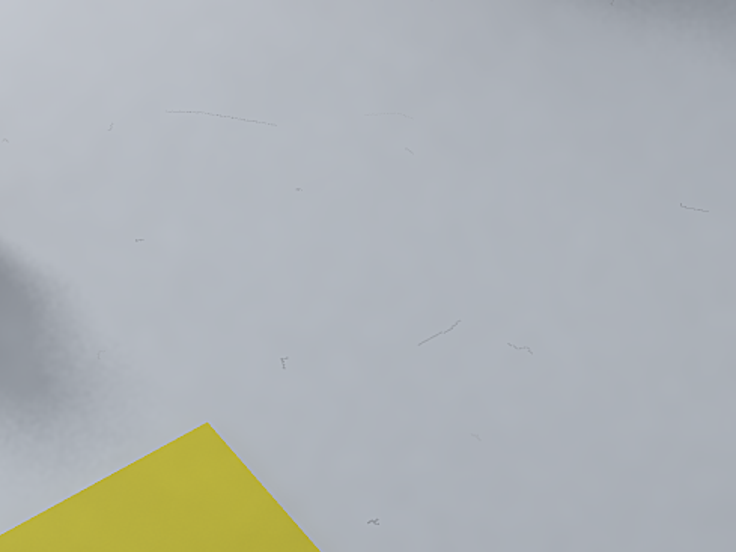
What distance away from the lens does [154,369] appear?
398 mm

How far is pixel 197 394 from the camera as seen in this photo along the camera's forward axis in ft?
1.283

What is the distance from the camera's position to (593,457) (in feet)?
1.236

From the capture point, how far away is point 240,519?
1.162 feet

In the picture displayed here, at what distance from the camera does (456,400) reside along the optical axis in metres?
0.392

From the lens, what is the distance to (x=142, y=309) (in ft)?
1.371

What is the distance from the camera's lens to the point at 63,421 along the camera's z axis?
0.382 meters

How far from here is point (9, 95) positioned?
1.656 ft
